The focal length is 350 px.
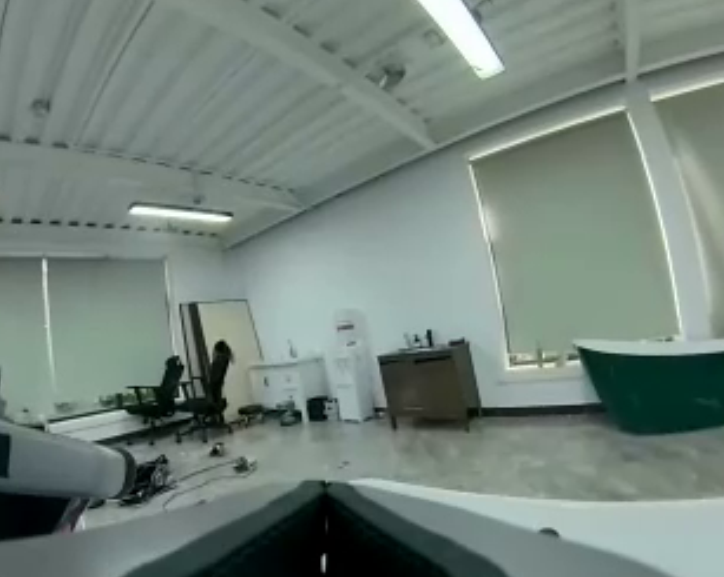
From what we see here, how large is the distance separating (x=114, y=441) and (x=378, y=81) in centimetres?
512.0

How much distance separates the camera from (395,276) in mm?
4115

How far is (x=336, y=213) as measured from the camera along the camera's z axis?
4.556 metres

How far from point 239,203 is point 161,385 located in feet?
8.860

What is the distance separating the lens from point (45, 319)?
359.9cm

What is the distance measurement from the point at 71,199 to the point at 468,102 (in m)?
4.416

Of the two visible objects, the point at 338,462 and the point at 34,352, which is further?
the point at 34,352

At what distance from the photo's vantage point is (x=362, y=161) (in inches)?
159.05

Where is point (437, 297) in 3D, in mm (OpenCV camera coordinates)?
(825, 100, 3853)

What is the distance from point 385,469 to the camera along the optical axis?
2.538 metres

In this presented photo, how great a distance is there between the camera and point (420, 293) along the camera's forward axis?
394.7 centimetres

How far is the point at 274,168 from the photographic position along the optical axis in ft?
12.590

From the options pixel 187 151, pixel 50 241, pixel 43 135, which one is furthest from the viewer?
pixel 50 241

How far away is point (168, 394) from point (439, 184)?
14.056 feet

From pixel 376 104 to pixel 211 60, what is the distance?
1300 mm

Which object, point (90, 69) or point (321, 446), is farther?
point (321, 446)

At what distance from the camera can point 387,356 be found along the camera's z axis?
11.613 ft

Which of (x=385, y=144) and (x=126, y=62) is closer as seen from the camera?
(x=126, y=62)

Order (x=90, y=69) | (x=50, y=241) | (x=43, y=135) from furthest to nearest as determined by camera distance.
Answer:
(x=50, y=241), (x=43, y=135), (x=90, y=69)

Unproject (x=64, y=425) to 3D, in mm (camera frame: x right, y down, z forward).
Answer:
(-3665, 1699, 3338)

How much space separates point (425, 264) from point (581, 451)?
2376 mm

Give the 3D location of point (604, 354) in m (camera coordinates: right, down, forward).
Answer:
(1.779, 0.463, 2.335)

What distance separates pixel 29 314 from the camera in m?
3.452
